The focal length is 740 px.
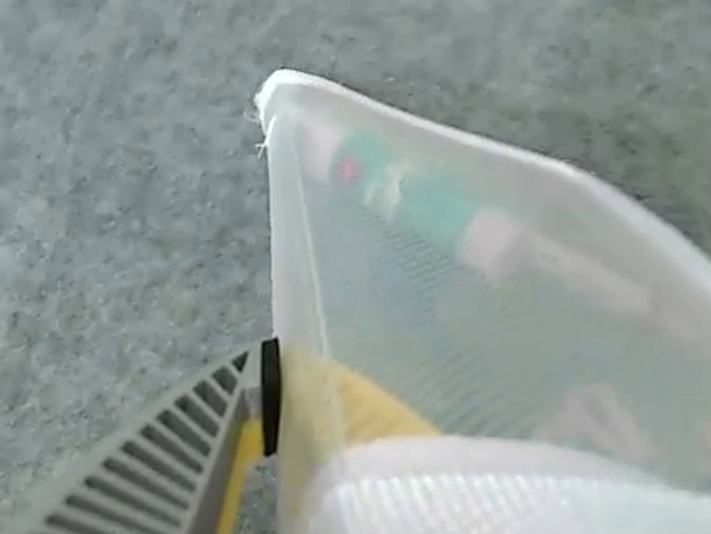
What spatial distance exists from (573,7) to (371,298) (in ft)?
0.507

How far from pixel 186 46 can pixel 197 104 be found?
0.021m

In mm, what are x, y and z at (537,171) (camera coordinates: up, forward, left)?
(36, 284, -68)

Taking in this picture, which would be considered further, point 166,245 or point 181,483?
point 166,245

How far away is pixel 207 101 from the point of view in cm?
26.7

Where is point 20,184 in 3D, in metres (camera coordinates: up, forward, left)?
(0.029, 0.254, 0.117)

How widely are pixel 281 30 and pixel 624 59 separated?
0.455 ft

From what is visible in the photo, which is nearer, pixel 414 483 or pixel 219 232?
pixel 414 483

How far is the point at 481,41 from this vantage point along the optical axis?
0.291 metres

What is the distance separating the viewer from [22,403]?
25.4 centimetres

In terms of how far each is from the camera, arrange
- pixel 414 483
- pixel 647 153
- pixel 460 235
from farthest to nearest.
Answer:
pixel 647 153 → pixel 460 235 → pixel 414 483

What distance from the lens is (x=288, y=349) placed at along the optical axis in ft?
0.456

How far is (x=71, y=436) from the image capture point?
0.259m

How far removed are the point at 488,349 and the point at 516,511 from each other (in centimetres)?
14.7

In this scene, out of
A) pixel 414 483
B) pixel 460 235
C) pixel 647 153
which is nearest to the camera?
pixel 414 483

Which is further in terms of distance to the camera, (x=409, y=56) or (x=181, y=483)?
(x=409, y=56)

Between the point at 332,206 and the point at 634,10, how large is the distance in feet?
0.518

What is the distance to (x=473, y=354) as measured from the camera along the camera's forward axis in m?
0.234

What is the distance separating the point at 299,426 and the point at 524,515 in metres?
0.037

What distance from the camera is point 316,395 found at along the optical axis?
0.389ft

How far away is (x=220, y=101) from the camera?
26.8 cm

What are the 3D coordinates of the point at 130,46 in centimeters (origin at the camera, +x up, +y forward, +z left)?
(7.9, 26.1, 8.0)

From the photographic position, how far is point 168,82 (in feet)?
0.866
